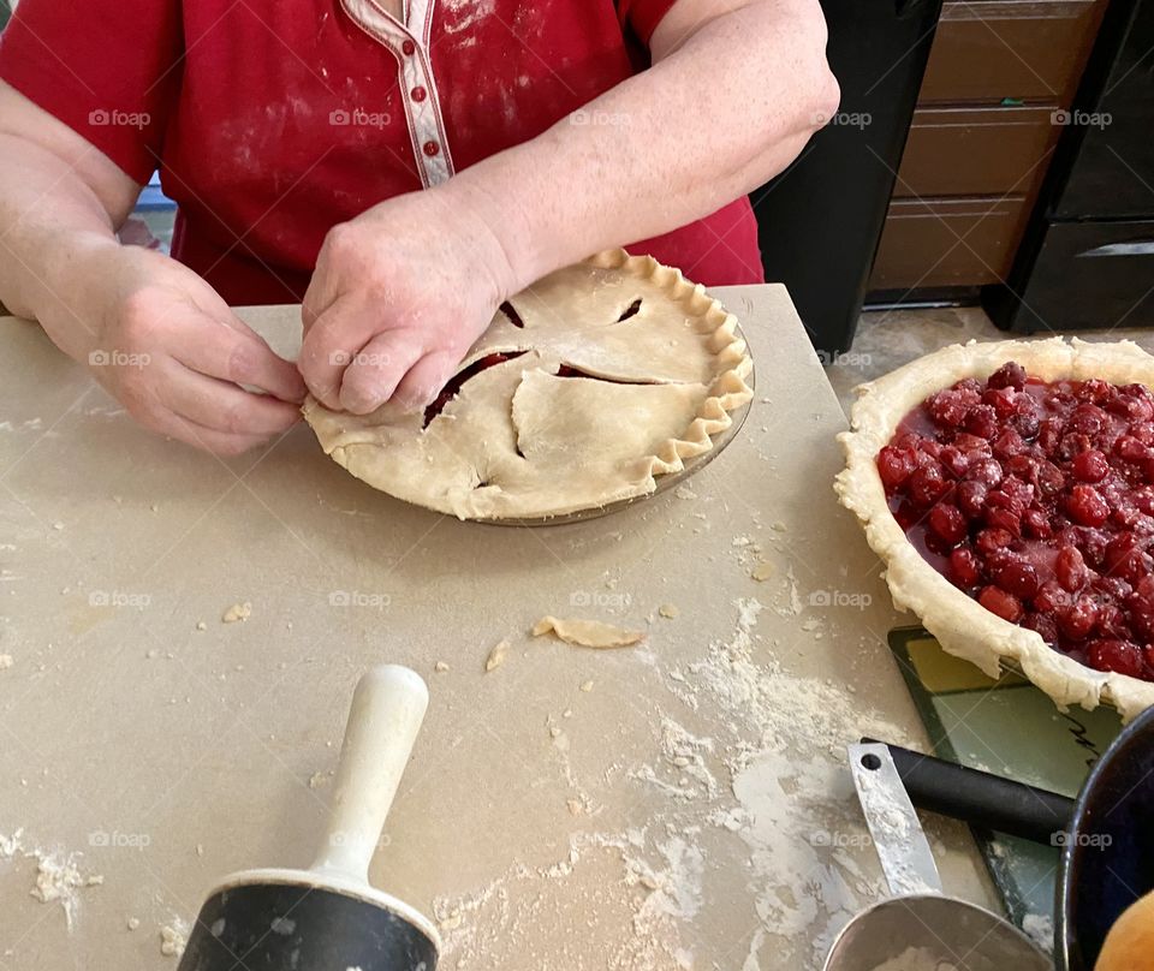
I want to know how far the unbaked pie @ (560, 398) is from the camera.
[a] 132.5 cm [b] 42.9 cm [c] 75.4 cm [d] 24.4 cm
[c]

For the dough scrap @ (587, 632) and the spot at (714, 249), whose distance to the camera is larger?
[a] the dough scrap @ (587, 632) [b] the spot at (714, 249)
[b]

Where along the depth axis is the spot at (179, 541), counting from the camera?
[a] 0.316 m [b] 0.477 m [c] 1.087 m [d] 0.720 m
[d]

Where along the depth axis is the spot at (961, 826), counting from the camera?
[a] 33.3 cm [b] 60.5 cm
[b]

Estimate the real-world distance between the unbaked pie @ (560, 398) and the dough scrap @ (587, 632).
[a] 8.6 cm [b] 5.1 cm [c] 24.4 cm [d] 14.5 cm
[d]

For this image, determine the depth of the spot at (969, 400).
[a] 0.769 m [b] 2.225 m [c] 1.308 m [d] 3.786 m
[a]

